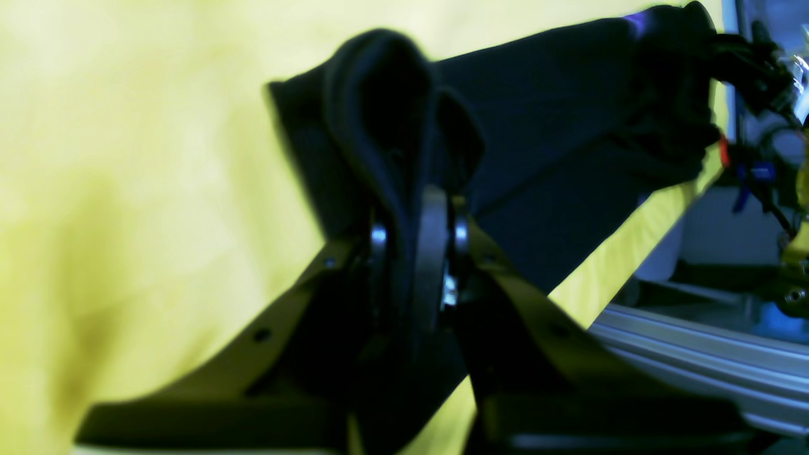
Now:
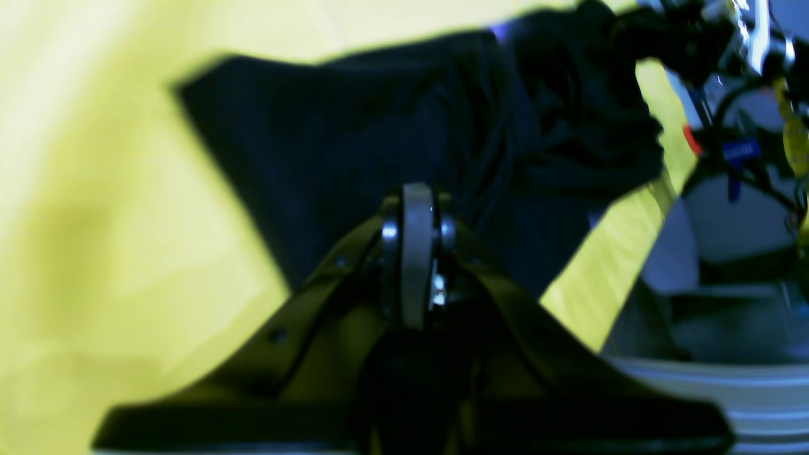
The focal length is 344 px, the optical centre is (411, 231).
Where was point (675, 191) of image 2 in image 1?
[698, 192]
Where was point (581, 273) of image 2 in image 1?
[618, 240]
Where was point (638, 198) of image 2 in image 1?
[671, 193]
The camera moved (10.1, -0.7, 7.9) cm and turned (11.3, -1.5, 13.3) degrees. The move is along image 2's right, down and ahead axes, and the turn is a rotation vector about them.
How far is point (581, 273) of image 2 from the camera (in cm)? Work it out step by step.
Same point in image 1: (618, 240)
Lens distortion: small
With the camera's turn undone = (618, 240) rotated by (-11.3, 1.5, -13.3) degrees = (637, 258)
Parallax in x = 637 - 581 = 56 px
Pixels from centre = 637 - 411 = 226 px
Depth = (focal length * move right - pixels from centre * move ahead) / parallax = (344 * 10.1 - 226 * 7.9) / 56 = (3474.4 - 1785.4) / 56 = 1689 / 56 = 30.2 cm
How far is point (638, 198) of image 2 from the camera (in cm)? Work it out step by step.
Same point in image 1: (671, 193)
Lens distortion: small
With the camera's turn undone = (671, 193) rotated by (-11.3, 1.5, -13.3) degrees = (672, 200)
Parallax in x = 672 - 638 = 34 px
Pixels from centre = 672 - 411 = 261 px
Depth = (focal length * move right - pixels from centre * move ahead) / parallax = (344 * 10.1 - 261 * 7.9) / 34 = (3474.4 - 2061.9) / 34 = 1412.5 / 34 = 41.5 cm
